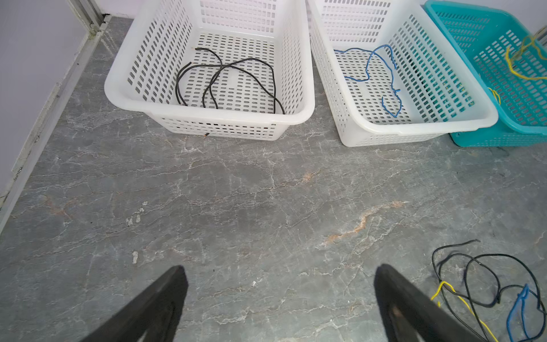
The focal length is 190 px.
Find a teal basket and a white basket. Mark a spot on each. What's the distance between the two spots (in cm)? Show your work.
Teal basket: at (481, 30), depth ≈ 50.5 cm
White basket: at (244, 29), depth ≈ 45.1 cm
Difference across the image ≈ 61.7 cm
Depth difference = 50.5 - 45.1 = 5.4 cm
Straight-line distance = √(difference across the image² + depth difference²) = √(61.7² + 5.4²) = 61.9 cm
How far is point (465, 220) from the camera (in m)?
0.346
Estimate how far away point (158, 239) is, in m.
0.267
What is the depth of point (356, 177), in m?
0.351
